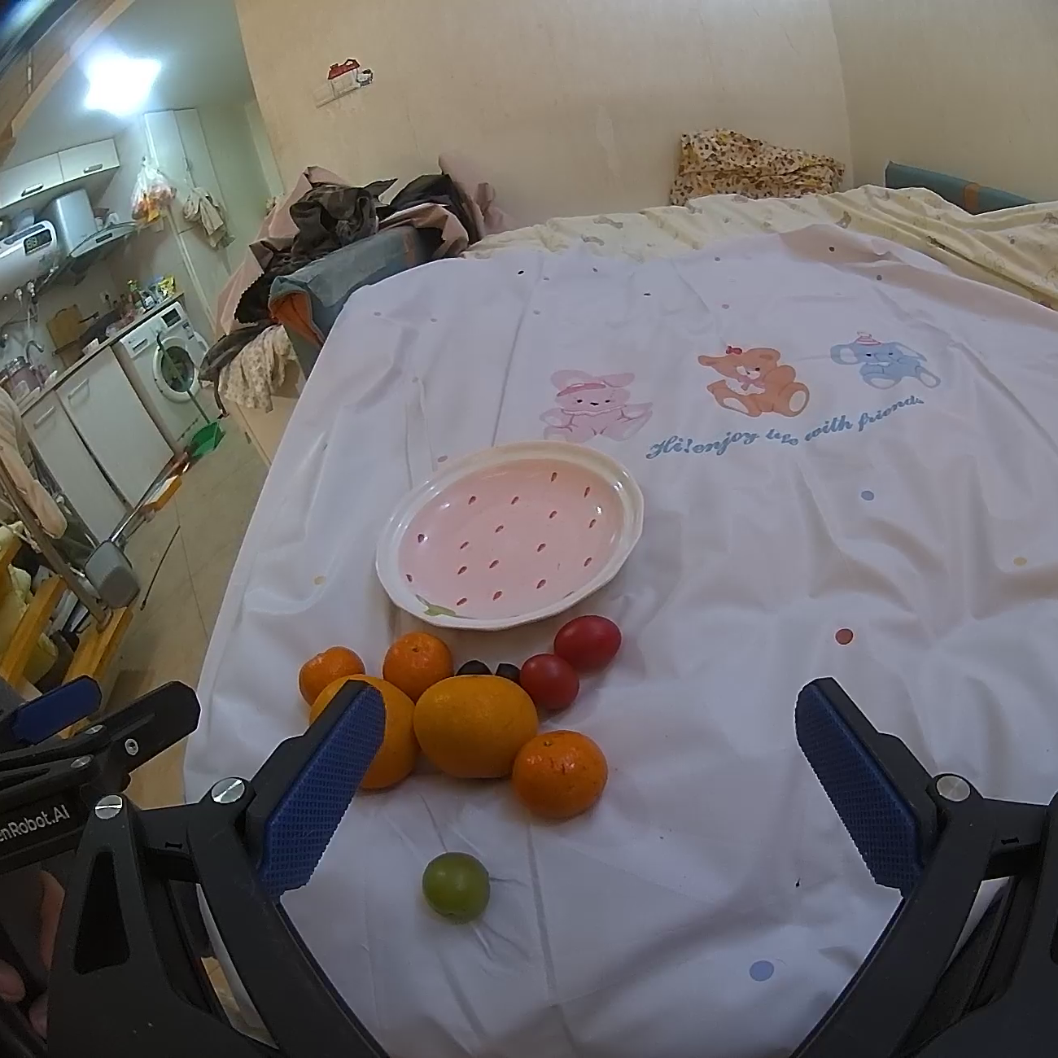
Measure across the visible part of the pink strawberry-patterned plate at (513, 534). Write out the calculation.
Real size ≈ 19.8 cm
Opposite edges: (378, 575), (641, 496)
Apparent size = √((641 - 378)² + (575 - 496)²) = 275 px
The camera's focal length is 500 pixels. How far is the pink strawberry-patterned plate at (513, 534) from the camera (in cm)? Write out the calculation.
Distance = focal length × real size / apparent size = 500 × 19.8 / 275 = 36.0 cm
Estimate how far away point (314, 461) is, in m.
0.46
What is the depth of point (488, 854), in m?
0.20
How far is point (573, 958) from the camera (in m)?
0.15
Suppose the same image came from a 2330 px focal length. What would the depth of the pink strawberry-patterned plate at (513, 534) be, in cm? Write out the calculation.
Distance = focal length × real size / apparent size = 2330 × 19.8 / 275 = 167.8 cm
